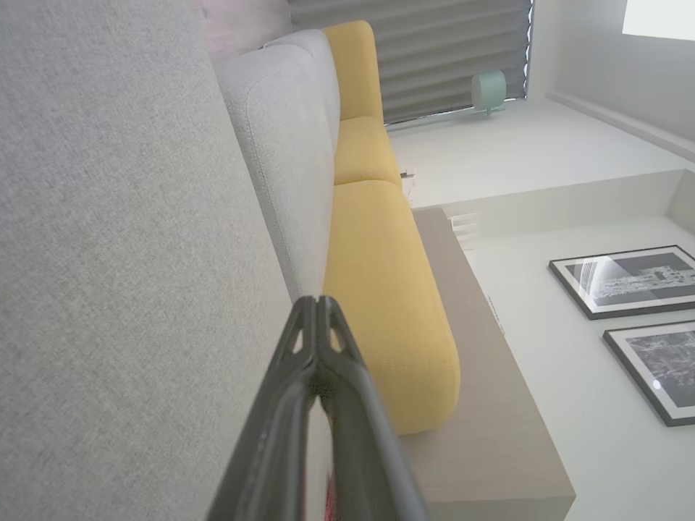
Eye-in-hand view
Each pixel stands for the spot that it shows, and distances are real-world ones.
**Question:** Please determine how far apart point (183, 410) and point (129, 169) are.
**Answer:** about 14.8 centimetres

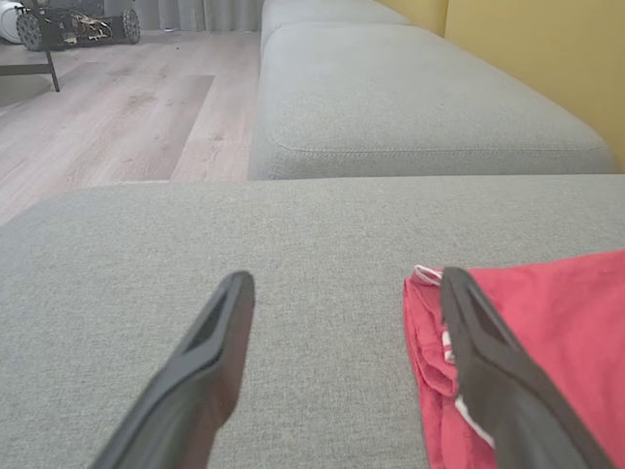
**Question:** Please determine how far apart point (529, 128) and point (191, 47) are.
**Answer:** about 270.3 centimetres

